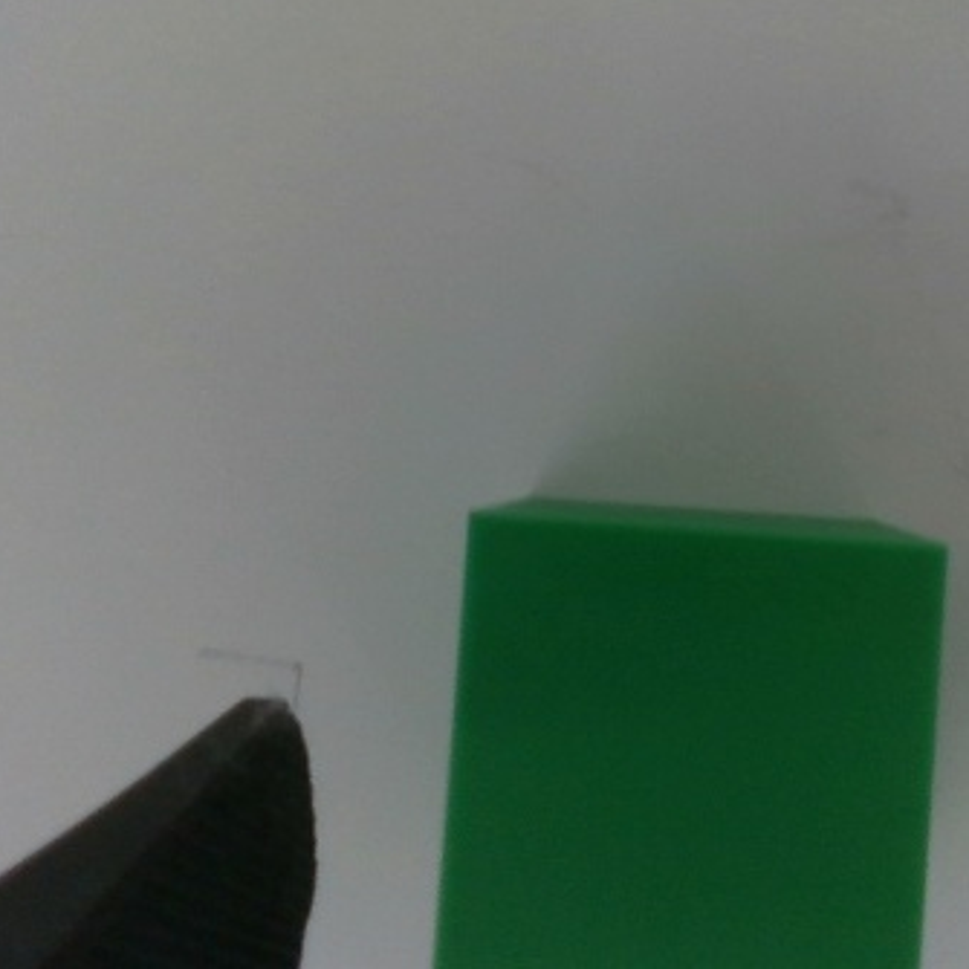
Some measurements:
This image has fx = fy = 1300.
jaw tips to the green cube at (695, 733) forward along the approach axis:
0.5 in
